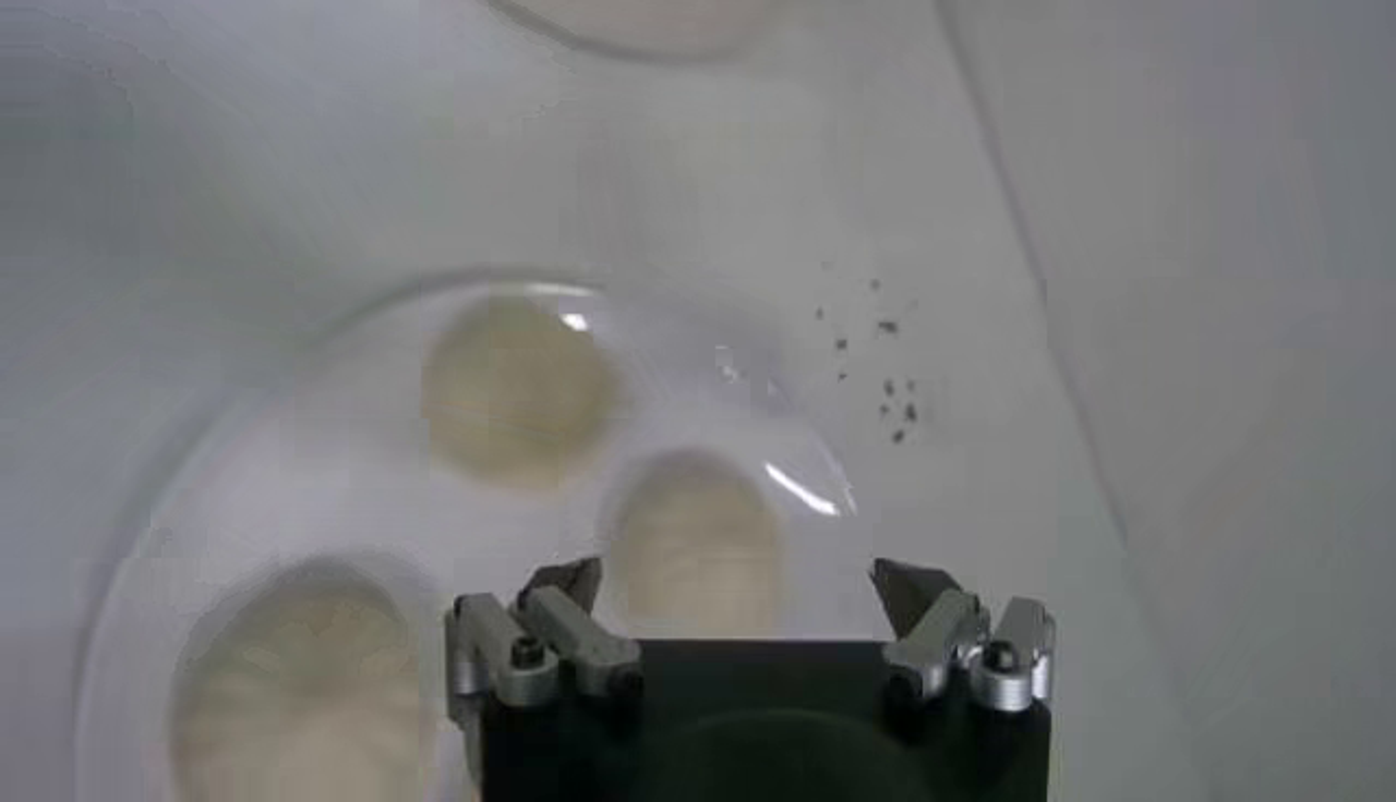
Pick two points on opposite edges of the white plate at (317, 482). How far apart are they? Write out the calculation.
True size ≈ 29.3 cm
Edges: (112, 586), (807, 425)
Apparent size = sqrt((807 - 112)^2 + (586 - 425)^2) = 713 px
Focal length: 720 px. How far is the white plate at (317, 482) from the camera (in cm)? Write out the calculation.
Distance = focal length * true size / apparent size = 720 * 29.3 / 713 = 29.6 cm
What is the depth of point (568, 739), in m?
0.13
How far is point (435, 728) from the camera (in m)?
0.28
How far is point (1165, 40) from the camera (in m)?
0.43
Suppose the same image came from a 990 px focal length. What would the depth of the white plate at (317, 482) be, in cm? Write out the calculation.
Distance = focal length * true size / apparent size = 990 * 29.3 / 713 = 40.7 cm
